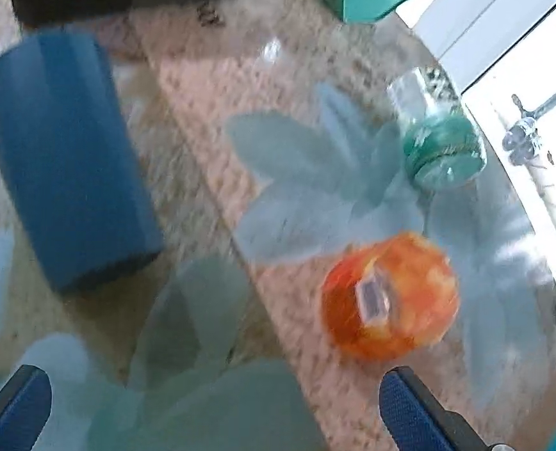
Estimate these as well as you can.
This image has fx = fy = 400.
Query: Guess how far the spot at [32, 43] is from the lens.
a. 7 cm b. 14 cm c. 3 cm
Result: b
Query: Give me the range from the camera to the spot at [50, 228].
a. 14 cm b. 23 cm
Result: a
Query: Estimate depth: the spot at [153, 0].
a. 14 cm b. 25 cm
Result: b
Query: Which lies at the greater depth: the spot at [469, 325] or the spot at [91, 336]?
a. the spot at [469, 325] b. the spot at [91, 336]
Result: a
